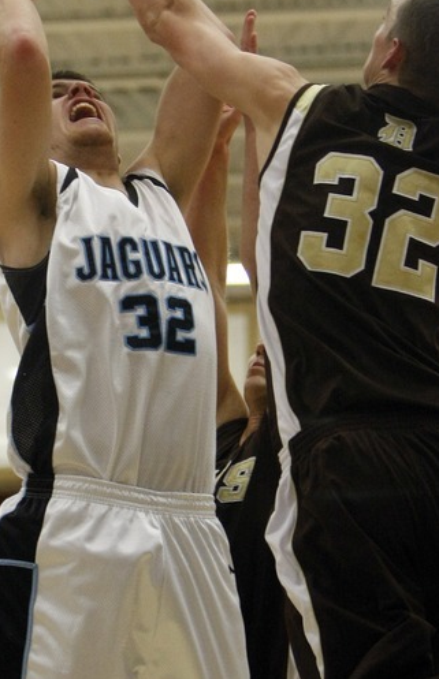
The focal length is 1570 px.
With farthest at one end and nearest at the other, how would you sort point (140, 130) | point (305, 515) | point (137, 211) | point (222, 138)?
point (140, 130)
point (222, 138)
point (137, 211)
point (305, 515)

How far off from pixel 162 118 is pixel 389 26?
1.03 metres

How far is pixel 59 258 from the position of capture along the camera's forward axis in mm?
3901

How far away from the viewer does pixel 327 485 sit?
3295 mm

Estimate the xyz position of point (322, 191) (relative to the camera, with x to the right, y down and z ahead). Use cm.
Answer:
(23, -33, 347)

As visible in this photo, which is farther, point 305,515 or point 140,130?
point 140,130

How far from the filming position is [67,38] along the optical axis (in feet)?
59.2

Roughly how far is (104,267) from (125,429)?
41 centimetres

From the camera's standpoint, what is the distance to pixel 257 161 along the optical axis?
384cm

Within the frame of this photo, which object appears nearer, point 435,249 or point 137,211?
point 435,249

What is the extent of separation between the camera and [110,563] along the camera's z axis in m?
3.68

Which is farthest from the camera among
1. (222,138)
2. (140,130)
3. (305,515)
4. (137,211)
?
(140,130)

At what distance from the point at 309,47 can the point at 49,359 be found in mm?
14533

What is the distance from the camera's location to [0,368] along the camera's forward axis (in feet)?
77.9

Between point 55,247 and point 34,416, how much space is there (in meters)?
0.42

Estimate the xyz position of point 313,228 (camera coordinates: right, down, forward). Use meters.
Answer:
(0.21, -0.24, 3.45)

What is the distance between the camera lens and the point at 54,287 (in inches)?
153

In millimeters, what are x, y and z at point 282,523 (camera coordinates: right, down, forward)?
(139, 407, 3456)

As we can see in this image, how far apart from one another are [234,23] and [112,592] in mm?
13571

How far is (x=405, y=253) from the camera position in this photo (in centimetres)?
343

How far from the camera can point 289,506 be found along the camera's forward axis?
3.45 meters

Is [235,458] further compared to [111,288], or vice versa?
[235,458]

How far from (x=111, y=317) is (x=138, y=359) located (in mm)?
124
